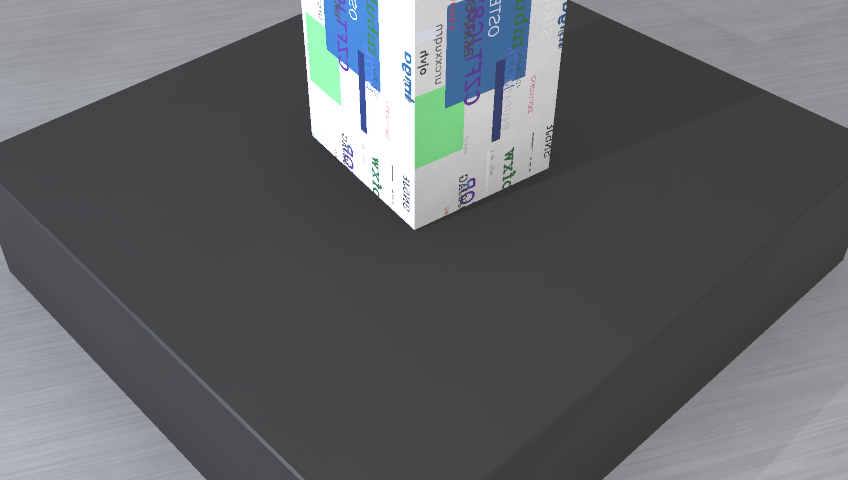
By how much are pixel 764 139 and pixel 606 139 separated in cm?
6.0

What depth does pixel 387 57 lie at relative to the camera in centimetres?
31.3

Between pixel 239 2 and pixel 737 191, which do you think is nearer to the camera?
pixel 737 191

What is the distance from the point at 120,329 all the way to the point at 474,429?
0.13 metres

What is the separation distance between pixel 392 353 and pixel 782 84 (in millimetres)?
318

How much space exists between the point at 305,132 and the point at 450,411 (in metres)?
0.14

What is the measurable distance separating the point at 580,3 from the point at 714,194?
0.26m

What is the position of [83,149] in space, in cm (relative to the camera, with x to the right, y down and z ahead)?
(-12.7, -3.4, 37.9)

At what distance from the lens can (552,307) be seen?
31.8cm

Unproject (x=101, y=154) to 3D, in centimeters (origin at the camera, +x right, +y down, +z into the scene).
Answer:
(-12.0, -3.2, 37.7)

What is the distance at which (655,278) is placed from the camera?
0.33 metres

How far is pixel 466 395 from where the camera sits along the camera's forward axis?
291 millimetres

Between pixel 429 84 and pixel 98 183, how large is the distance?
0.436 feet

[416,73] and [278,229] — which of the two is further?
[278,229]

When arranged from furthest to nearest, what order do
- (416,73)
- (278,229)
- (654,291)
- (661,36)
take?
1. (661,36)
2. (278,229)
3. (654,291)
4. (416,73)

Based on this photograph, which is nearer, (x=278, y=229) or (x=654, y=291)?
(x=654, y=291)

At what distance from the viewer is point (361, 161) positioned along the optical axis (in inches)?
14.10

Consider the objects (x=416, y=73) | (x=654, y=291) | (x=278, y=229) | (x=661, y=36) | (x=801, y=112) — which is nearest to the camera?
(x=416, y=73)

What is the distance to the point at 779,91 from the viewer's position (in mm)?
521

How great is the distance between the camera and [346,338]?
1.010ft

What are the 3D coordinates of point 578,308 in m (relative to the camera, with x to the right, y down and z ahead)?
(0.048, 0.022, 0.318)

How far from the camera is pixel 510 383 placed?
0.29 meters

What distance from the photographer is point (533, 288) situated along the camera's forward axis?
1.065 ft
